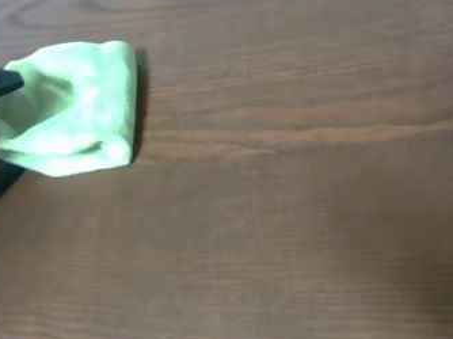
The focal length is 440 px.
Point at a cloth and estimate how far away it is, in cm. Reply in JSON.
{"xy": [56, 129], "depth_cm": 38.0}
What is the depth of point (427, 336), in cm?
27.2
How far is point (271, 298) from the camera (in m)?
0.310
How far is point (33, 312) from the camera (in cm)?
36.0
